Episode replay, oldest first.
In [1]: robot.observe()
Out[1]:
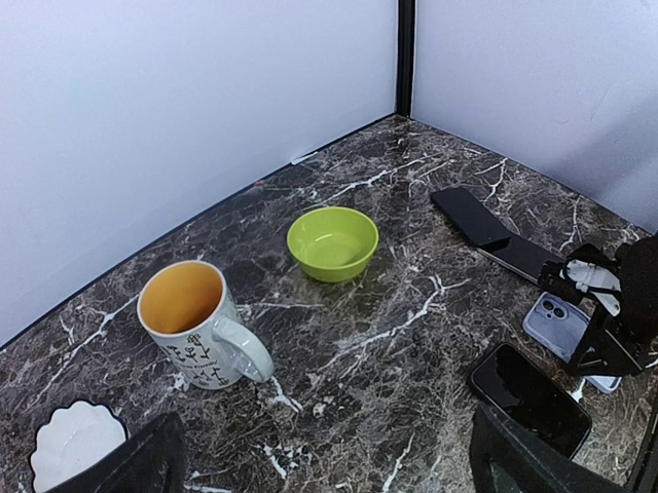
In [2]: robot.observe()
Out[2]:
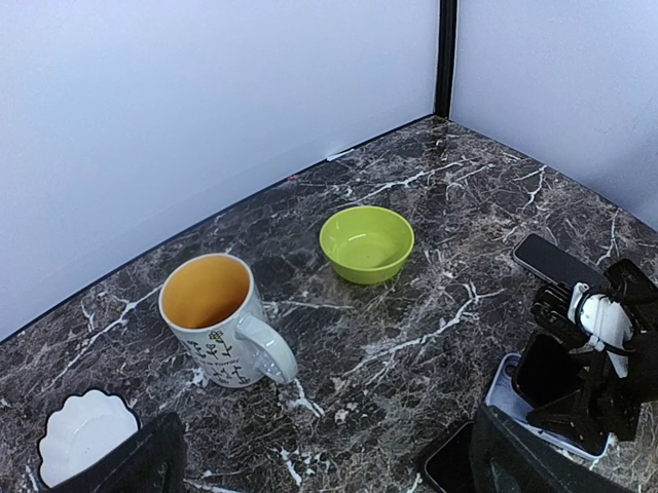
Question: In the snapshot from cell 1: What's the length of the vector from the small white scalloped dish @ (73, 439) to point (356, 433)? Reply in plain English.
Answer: Straight line: 0.316 metres.

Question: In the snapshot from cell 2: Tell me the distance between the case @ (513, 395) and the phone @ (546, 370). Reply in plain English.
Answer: About 0.042 metres, straight-line.

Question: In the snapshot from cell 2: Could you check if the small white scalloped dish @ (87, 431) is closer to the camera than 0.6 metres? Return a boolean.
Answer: True

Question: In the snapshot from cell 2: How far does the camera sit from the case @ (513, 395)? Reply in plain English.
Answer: Estimated at 0.296 metres.

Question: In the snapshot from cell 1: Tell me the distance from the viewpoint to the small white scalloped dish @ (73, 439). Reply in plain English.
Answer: 0.289 metres or so.

